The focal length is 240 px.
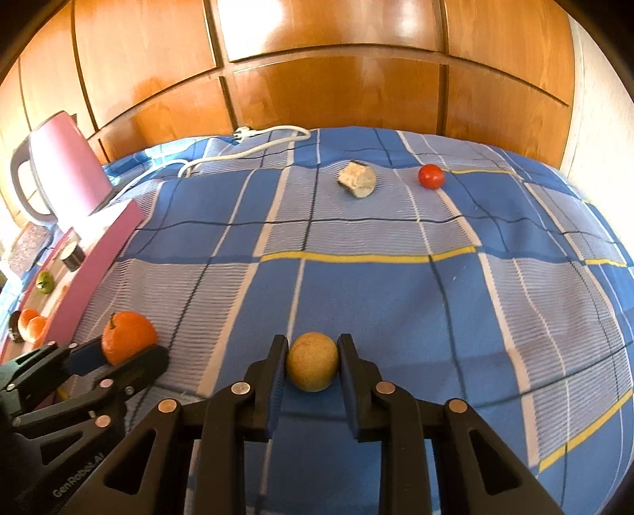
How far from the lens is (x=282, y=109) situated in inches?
14.07

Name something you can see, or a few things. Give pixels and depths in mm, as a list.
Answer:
- small tan round fruit (312, 361): 100 mm
- pale chunk (358, 180): 208 mm

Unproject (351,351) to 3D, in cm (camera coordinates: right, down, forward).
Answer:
(1.7, 3.2, 10.1)

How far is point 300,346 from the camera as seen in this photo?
105 millimetres

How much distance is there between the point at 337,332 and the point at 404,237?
97 mm

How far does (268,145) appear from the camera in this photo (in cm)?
31.2

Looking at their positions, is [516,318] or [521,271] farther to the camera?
[521,271]

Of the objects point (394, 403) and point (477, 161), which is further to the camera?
point (477, 161)

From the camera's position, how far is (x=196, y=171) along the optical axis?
0.286 m

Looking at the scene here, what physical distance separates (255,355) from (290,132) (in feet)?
1.104

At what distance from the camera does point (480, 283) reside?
5.38 inches

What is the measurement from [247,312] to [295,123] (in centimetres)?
37.5

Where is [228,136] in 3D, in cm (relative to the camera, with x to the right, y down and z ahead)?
(-16.0, -26.7, 39.1)

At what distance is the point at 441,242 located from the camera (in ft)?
0.552

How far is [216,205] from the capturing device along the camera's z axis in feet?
0.766

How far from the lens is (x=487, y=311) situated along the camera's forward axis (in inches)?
4.78

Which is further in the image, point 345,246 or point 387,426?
point 345,246

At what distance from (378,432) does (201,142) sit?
48.7cm
